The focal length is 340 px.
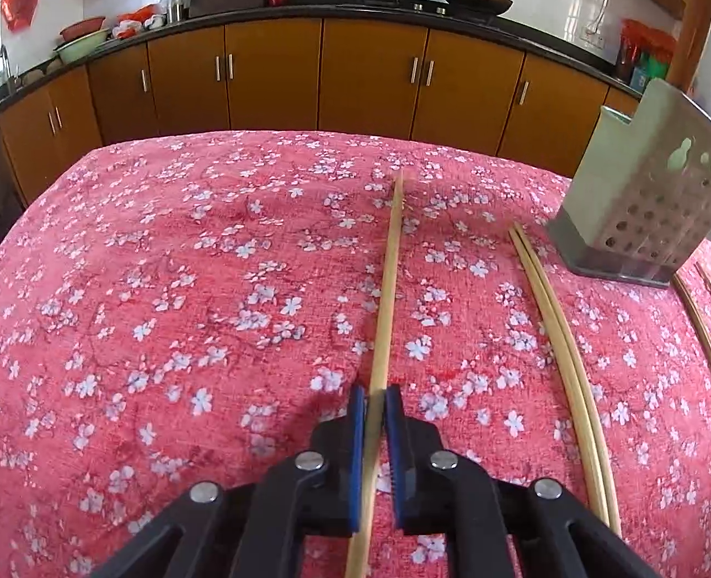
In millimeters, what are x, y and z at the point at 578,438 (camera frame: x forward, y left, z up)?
(119, -101, -66)

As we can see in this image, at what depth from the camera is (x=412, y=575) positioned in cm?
8.4

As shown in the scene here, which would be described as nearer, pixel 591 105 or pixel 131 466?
pixel 131 466

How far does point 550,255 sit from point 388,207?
0.118 meters

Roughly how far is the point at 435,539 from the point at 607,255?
0.208 meters

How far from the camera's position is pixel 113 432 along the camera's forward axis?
10.6 cm

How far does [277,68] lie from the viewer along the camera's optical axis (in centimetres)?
110.8

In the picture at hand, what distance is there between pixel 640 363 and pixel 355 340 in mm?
173

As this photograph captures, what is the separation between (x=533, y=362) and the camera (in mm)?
147

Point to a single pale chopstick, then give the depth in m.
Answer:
(383, 312), 0.156 m

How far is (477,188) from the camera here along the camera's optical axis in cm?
24.9

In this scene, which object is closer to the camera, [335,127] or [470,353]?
[470,353]

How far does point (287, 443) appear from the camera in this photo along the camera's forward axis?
0.115 metres

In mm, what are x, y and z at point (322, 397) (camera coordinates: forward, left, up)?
(129, 13, -43)

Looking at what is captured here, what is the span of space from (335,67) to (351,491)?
1376 millimetres

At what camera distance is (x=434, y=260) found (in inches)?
7.48

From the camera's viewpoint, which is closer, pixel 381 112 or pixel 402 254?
pixel 402 254

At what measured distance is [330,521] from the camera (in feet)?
0.191

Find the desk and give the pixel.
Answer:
(151, 284)
